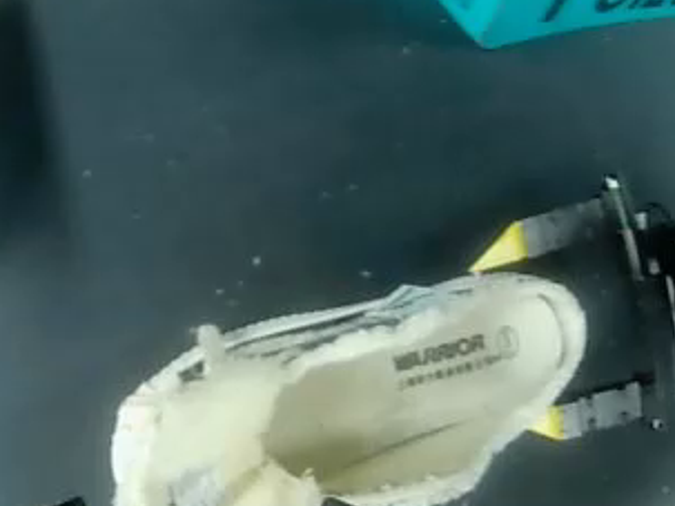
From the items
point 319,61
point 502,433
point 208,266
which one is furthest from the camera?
point 319,61

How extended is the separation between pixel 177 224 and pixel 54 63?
0.571 feet

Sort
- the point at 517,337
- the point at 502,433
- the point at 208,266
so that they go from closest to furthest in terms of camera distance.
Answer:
the point at 502,433 → the point at 517,337 → the point at 208,266

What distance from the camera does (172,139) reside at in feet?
0.931

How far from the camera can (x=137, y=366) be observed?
0.252 metres

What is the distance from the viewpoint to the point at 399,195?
0.940 ft

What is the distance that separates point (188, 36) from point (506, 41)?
9.05 inches

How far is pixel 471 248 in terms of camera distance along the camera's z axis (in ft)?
0.932

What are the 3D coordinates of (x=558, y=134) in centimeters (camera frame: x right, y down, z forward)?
(16.3, -8.9, 30.8)

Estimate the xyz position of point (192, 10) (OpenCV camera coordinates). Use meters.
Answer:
(-0.092, -0.185, 0.308)

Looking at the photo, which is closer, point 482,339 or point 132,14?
point 482,339

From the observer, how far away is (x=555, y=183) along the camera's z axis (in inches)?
11.78

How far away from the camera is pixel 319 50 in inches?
12.00

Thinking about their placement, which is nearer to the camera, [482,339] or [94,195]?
[482,339]

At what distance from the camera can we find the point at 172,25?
0.997 feet

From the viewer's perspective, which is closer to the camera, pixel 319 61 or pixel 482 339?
pixel 482 339

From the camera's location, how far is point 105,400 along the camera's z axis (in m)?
0.246

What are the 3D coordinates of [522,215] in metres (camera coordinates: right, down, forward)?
(0.122, -0.028, 0.292)

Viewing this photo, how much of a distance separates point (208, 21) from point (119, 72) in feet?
0.243

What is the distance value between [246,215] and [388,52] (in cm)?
15.4

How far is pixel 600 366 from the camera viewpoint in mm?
278

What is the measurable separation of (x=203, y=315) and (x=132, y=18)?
234 millimetres

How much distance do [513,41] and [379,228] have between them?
191 mm
